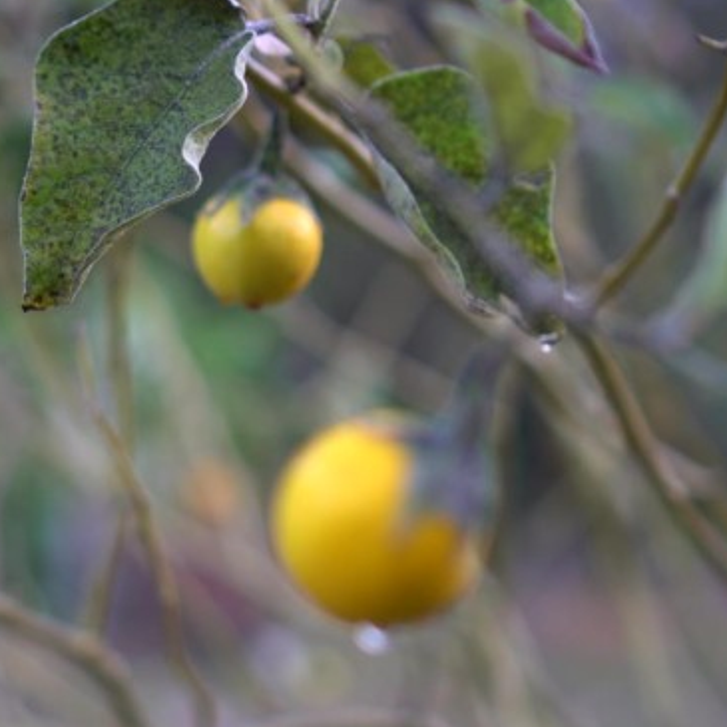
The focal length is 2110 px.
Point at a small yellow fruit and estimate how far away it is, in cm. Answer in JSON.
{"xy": [367, 528], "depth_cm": 29.1}
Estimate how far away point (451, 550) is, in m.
0.29
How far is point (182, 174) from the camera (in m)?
0.20
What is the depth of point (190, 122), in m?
0.20
